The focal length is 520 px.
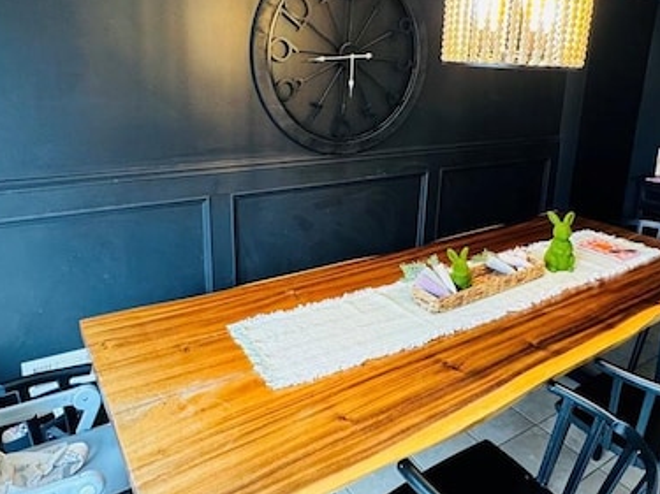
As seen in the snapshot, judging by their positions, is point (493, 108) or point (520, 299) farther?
point (493, 108)

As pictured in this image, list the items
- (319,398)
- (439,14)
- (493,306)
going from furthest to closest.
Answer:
(439,14)
(493,306)
(319,398)

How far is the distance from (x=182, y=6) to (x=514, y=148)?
2.24 meters

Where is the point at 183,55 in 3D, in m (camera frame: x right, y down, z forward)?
(-0.61, -0.82, 2.16)

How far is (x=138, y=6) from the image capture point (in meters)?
2.02

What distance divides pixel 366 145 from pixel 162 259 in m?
1.16

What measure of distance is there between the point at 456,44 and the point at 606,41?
8.05ft

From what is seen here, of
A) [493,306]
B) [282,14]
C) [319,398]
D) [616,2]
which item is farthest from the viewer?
[616,2]

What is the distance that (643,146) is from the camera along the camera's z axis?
3.75 meters

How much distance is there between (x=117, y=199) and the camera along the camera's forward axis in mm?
2184

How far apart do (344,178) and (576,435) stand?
5.33 feet

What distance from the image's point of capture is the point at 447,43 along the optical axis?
1.59 m

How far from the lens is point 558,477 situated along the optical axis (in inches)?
83.9

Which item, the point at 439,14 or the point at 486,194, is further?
the point at 486,194

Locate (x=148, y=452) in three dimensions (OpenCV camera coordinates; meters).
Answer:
(-0.38, 0.43, 1.19)

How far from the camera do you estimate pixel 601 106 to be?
350cm

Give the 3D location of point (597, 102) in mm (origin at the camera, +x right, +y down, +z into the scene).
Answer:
(1915, -1032, 3467)

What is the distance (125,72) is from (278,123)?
689 millimetres

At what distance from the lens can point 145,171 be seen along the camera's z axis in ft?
7.26

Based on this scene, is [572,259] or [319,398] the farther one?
[572,259]

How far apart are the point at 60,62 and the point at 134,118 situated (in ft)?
1.07

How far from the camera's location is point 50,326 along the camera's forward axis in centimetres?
221

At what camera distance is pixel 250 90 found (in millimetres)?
2350
